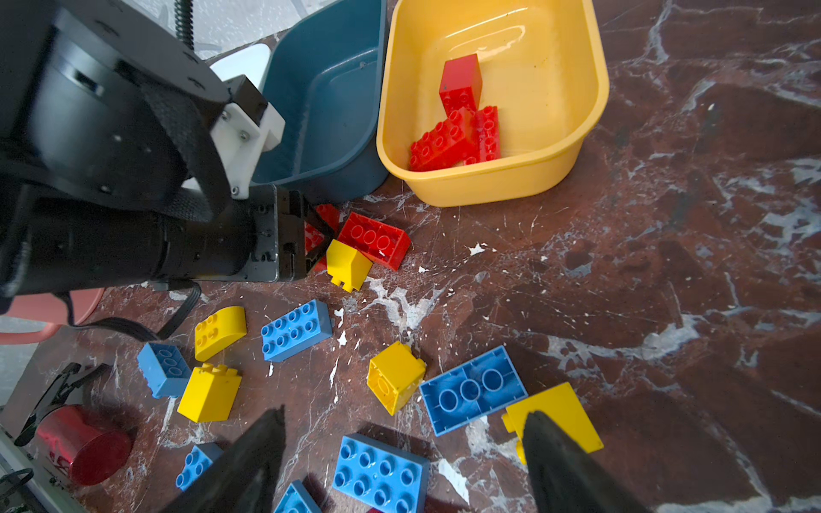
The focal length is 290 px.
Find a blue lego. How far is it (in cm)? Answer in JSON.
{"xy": [300, 328], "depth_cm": 26.4}
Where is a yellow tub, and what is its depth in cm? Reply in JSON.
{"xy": [534, 41], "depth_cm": 29.4}
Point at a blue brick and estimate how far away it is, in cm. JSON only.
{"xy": [468, 392], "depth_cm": 19.7}
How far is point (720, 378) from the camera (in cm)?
16.4
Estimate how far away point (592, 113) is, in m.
0.177
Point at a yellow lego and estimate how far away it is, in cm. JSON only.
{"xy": [209, 396], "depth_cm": 26.7}
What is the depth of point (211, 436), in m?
0.286
